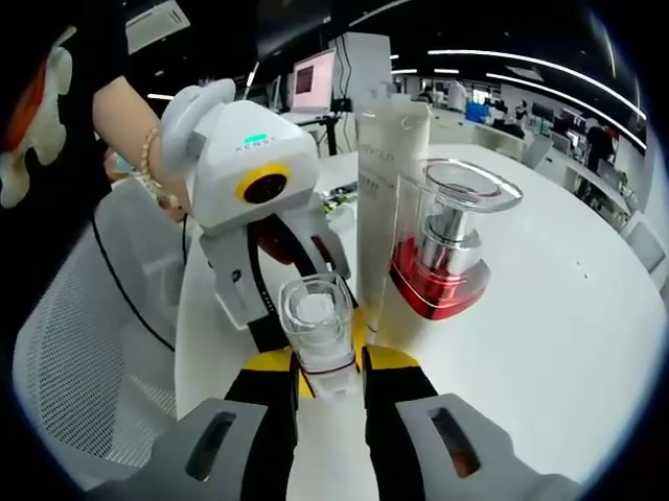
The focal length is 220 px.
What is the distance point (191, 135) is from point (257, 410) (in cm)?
11.6

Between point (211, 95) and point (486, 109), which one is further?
point (486, 109)

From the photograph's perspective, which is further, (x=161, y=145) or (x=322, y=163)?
(x=322, y=163)

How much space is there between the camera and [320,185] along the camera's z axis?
18.93 inches

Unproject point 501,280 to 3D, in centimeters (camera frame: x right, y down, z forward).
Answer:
(21.9, 3.7, 22.2)

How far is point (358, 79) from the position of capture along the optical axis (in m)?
3.07

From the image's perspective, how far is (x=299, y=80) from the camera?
71.5 centimetres

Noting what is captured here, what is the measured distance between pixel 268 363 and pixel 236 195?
79 millimetres

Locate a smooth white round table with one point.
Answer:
(566, 312)

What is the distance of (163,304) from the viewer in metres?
0.25

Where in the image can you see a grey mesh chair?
[84, 343]

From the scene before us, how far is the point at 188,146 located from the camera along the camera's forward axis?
0.08 m

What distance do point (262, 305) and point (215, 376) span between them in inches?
4.64

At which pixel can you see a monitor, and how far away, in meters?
[319,78], 0.597 meters

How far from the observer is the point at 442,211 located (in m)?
0.07

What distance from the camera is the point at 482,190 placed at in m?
0.06

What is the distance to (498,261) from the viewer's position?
0.25 meters

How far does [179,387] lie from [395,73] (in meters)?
5.98

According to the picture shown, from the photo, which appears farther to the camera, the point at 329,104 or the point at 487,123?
the point at 487,123

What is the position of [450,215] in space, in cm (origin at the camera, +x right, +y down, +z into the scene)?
(3.8, -1.2, 6.4)
